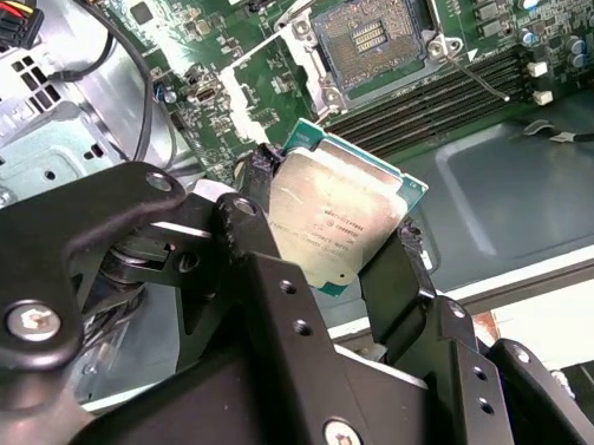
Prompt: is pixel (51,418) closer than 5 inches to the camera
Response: yep

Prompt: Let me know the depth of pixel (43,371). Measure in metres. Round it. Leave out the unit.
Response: 0.06

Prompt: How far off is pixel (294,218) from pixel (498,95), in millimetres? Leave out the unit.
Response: 231

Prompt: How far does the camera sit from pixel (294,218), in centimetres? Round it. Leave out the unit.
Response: 15

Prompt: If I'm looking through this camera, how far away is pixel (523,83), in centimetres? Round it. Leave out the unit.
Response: 31

